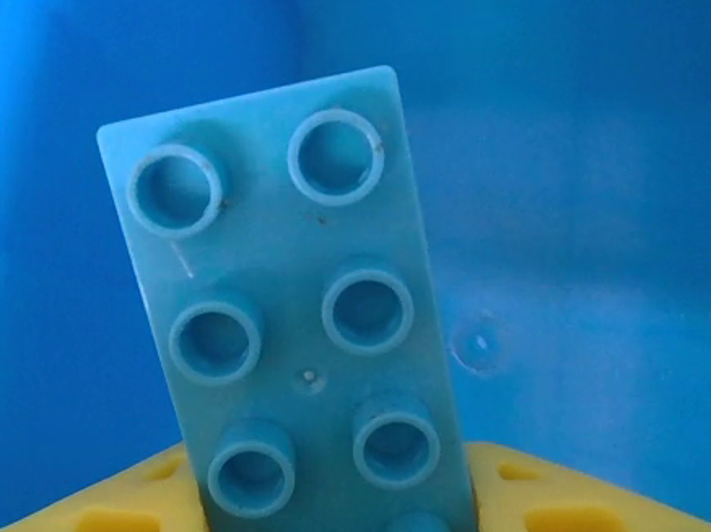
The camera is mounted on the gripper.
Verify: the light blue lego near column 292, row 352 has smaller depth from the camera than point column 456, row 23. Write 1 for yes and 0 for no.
1
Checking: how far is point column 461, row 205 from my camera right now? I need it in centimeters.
About 18.0 cm.
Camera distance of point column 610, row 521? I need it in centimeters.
6.8 cm, roughly.
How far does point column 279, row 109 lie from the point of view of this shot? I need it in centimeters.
The depth is 6.3 cm.
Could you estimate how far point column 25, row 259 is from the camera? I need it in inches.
Point column 25, row 259 sits about 3.4 in away.
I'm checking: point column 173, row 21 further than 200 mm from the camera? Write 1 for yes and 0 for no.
0
